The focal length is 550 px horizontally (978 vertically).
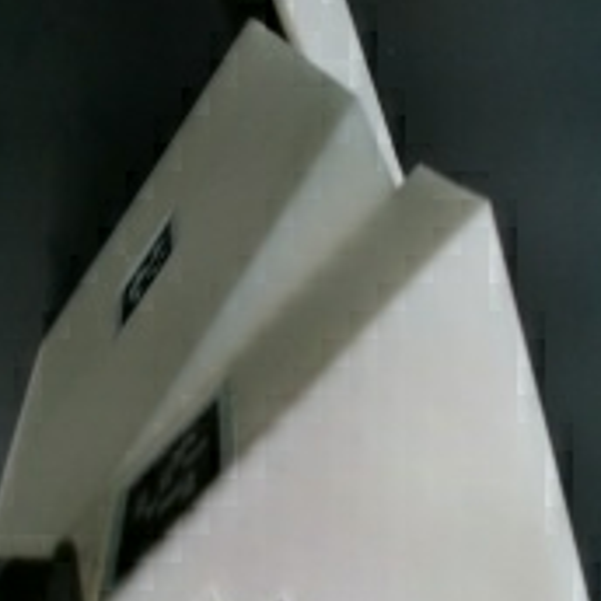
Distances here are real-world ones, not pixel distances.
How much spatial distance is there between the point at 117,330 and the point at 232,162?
43 millimetres

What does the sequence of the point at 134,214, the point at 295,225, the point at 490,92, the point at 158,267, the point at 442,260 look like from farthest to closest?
the point at 490,92 → the point at 134,214 → the point at 158,267 → the point at 295,225 → the point at 442,260

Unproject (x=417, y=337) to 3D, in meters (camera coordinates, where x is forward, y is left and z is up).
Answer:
(0.088, -0.019, -0.003)

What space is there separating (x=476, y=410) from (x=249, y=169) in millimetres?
75

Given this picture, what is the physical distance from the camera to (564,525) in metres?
0.101

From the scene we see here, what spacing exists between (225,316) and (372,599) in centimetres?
4.4

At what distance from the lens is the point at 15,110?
0.222 meters

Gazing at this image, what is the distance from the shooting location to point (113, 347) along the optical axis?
0.158m

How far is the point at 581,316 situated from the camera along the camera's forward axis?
30.5 centimetres

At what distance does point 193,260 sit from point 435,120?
0.513 feet

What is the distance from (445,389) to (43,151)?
0.626 ft

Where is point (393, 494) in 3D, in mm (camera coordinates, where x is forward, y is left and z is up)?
(92, -16, -18)

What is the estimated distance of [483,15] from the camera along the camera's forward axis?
0.848ft

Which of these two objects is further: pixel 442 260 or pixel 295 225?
pixel 295 225

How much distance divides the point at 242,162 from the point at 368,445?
0.076 metres

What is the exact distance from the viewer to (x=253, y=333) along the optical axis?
0.369ft

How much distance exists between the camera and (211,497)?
0.287 feet

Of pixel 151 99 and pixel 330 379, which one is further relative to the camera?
pixel 151 99

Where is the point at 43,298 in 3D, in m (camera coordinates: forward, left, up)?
(0.238, 0.107, 0.000)

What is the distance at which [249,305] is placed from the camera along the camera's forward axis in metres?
0.113

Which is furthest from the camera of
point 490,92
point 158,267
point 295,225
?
point 490,92

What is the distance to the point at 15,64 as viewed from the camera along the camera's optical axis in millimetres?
219
